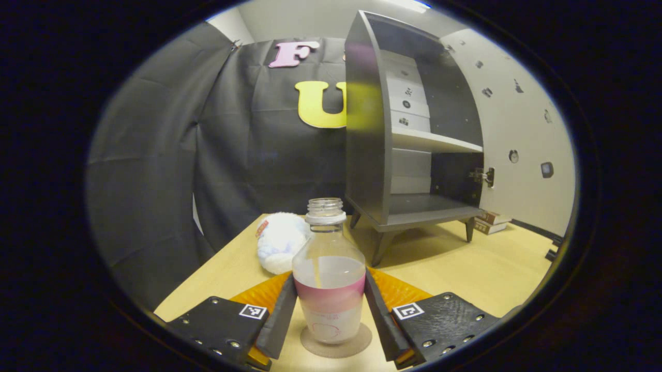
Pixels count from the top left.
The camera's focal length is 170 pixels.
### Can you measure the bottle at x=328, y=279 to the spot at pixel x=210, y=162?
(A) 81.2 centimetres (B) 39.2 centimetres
(A)

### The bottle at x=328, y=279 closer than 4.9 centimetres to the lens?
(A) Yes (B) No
(B)

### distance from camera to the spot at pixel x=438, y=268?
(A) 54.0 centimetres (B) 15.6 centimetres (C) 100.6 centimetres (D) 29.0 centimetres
(D)

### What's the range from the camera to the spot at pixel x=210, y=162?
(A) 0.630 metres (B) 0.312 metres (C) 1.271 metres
(A)

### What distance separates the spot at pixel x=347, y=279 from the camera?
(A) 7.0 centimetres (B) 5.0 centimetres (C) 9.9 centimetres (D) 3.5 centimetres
(C)

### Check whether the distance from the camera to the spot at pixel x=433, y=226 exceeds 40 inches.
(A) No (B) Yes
(A)

